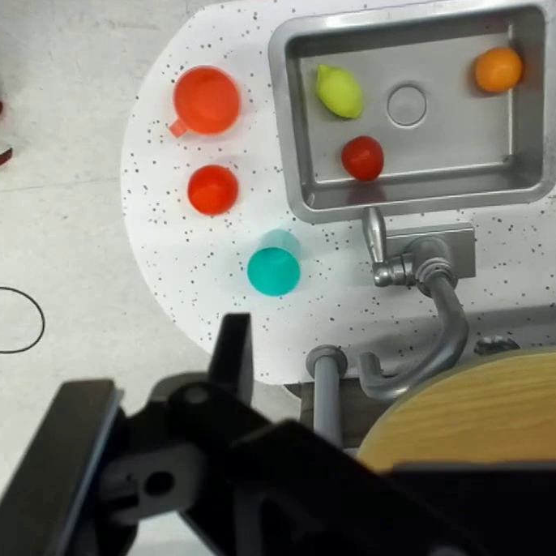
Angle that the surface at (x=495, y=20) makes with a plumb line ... 16 degrees
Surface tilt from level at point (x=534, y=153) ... 76 degrees
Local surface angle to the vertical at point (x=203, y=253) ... 90 degrees
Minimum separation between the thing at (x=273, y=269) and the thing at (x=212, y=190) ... 0.042 m
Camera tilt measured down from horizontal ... 68 degrees
